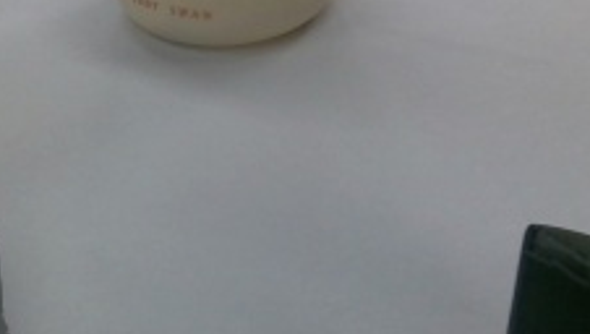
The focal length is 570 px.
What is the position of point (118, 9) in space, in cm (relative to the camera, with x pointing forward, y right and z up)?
(27.5, -8.7, 7.8)

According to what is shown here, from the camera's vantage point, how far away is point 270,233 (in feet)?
0.557

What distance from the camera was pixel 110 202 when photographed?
0.177 meters

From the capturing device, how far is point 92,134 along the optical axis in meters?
0.202

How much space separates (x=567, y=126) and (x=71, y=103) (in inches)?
7.11

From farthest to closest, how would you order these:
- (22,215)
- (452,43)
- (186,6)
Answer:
(452,43), (186,6), (22,215)

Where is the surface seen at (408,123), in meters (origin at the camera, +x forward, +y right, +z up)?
(0.212, 0.039, 0.015)

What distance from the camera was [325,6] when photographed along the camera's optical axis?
0.276m

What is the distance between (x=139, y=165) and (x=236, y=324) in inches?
2.84

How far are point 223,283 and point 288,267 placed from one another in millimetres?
19

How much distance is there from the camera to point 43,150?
195mm

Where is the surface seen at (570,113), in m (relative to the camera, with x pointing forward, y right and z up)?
(0.218, 0.095, 0.018)

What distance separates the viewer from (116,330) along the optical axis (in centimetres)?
14.2

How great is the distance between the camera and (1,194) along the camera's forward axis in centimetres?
17.7

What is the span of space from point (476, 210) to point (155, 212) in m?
0.098

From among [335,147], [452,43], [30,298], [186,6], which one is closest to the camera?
[30,298]

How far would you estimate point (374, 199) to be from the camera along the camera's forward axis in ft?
0.600

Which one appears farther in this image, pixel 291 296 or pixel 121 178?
pixel 121 178

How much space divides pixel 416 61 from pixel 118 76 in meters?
0.121

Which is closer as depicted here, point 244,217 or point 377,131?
point 244,217

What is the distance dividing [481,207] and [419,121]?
4.4cm

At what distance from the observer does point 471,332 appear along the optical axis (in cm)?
14.9

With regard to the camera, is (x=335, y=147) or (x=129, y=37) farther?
(x=129, y=37)
